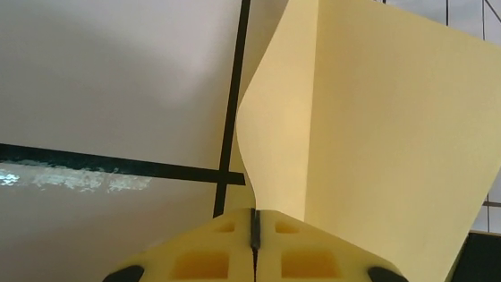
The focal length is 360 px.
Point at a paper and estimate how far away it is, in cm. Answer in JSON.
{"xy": [380, 118], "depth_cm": 12.7}
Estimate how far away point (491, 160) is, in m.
0.123
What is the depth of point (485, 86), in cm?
11.9
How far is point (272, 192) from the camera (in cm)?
12.1
